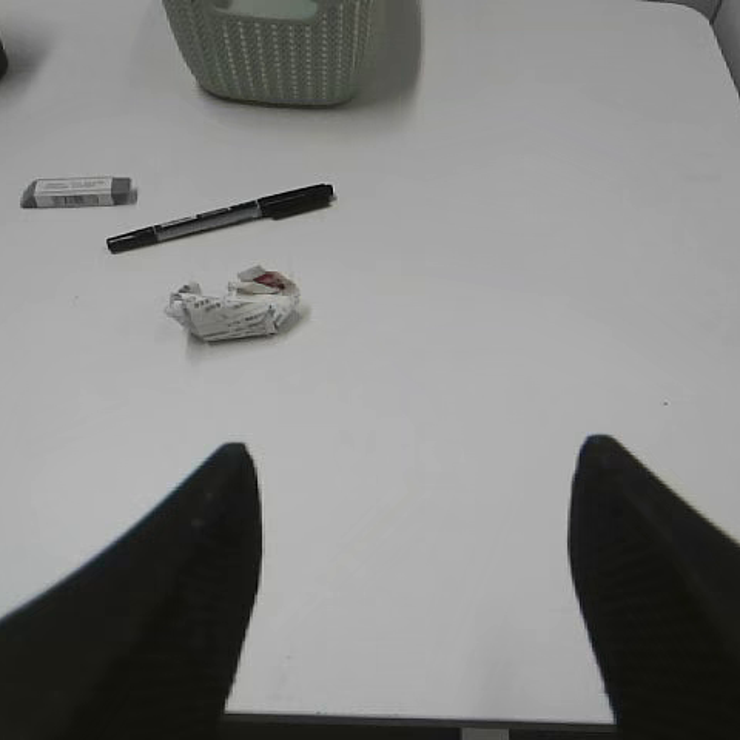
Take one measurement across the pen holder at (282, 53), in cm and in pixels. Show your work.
Physical span ≈ 12.3 cm
Edges: (182, 53), (369, 53)
Span in the image = 369 − 182 = 187 px
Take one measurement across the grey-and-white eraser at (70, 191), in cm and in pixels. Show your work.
Physical span ≈ 6.3 cm
Edges: (23, 194), (132, 189)
Span in the image = √((132 − 23)² + (194 − 189)²) = 109 px
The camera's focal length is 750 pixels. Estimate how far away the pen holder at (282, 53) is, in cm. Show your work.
Distance from the camera = focal length × physical span / span in the image = 750 × 12.3 / 187 = 49.3 cm
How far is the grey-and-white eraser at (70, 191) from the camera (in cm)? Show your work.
Distance from the camera = focal length × physical span / span in the image = 750 × 6.3 / 109 = 43.3 cm
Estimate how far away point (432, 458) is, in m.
0.377
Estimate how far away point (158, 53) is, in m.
0.564
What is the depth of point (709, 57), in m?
0.623
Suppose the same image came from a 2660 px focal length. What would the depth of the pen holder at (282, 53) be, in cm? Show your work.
Distance from the camera = focal length × physical span / span in the image = 2660 × 12.3 / 187 = 175.0 cm
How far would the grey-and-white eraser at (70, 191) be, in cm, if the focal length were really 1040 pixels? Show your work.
Distance from the camera = focal length × physical span / span in the image = 1040 × 6.3 / 109 = 60.1 cm
